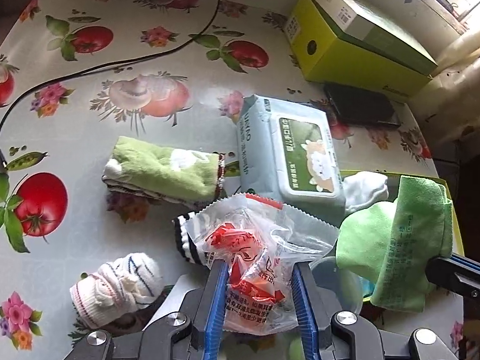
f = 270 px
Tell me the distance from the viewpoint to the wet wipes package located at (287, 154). Around 24.2 cm.
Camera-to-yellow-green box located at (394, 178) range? Somewhere near 35.2 cm.
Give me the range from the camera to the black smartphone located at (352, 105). That's 40.3 cm.
